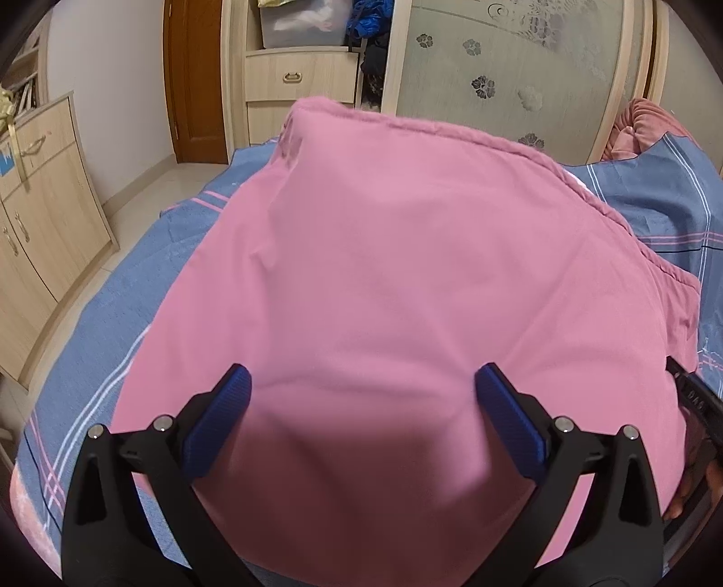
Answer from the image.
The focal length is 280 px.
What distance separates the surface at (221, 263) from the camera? 5.3 in.
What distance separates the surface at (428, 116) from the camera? 30.4 in.
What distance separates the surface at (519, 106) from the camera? 26.1 in.
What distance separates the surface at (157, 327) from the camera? 4.4 in.
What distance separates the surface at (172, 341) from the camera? 4.3 in.
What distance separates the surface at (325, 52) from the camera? 27.3 in.
